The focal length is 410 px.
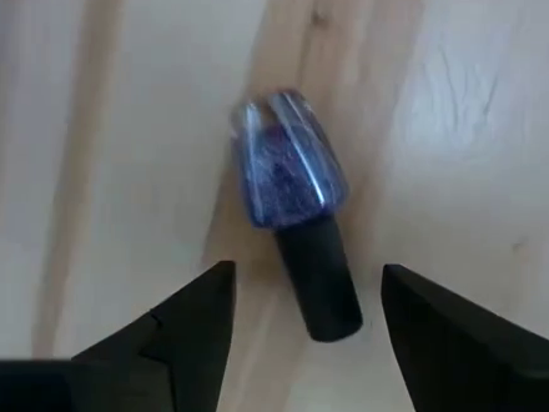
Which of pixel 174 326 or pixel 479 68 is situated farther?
pixel 479 68

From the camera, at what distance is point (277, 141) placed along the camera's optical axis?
3.91 inches

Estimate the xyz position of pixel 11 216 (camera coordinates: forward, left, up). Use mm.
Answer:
(113, 74, -3)

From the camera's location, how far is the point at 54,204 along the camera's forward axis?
0.367 feet

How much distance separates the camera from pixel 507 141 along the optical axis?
10.5 centimetres

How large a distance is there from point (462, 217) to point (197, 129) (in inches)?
2.94

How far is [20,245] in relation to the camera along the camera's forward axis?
0.375 ft

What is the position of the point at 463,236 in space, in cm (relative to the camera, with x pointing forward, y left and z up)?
(11.0, -5.2, -0.8)

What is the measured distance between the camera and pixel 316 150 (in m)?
0.099

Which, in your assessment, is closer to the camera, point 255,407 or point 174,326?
point 174,326

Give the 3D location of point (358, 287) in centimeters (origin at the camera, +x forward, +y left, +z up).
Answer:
(11.4, -2.4, -2.3)

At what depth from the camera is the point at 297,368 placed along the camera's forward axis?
119mm

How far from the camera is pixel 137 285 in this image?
116mm

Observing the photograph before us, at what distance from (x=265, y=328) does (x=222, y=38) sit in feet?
0.263

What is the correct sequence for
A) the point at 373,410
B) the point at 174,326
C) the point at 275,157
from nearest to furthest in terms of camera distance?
the point at 174,326
the point at 275,157
the point at 373,410

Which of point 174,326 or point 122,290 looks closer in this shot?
point 174,326

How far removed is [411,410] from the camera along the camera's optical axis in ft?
0.397

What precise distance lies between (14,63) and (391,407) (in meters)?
0.144

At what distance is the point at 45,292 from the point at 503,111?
5.35 inches

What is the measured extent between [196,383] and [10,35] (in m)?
0.099

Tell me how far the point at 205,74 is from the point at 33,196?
59 mm

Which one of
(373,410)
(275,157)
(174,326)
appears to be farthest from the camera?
(373,410)

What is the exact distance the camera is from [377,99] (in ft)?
0.342
